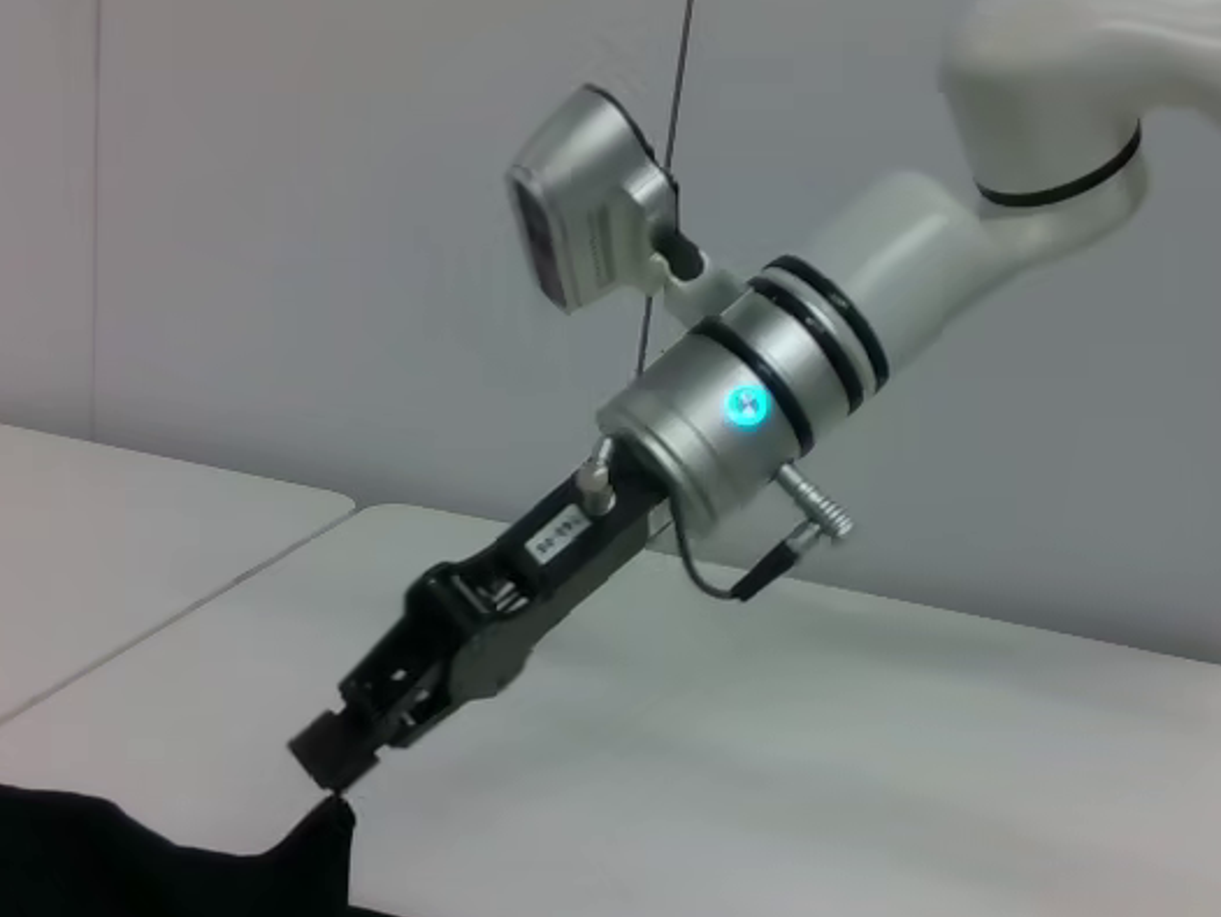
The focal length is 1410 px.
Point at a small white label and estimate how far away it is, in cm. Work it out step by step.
Position in the image: (567, 525)
Edge pixels: (535, 555), (582, 514)
Apparent span = √((582 − 535)² + (555 − 514)²) = 62 px
Real span ≈ 2.1 cm
Depth = focal length × real span / apparent span = 1410 × 2.1 / 62 = 47.8 cm
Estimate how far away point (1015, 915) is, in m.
0.525
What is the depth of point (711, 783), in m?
0.598
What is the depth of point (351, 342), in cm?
91.9
